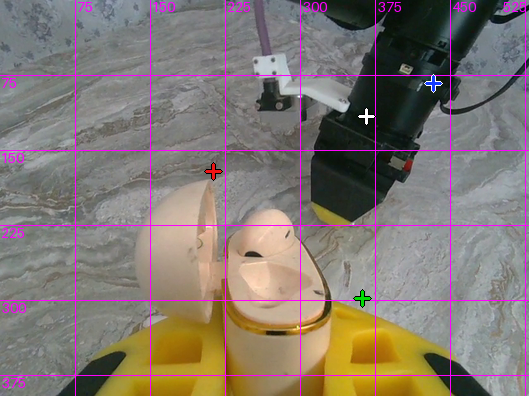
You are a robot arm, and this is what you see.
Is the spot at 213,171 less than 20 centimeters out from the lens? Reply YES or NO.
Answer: NO
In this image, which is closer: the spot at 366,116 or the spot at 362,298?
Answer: The spot at 366,116
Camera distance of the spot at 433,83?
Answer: 18.4 centimeters
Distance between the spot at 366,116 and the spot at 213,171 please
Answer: 17.4 centimeters
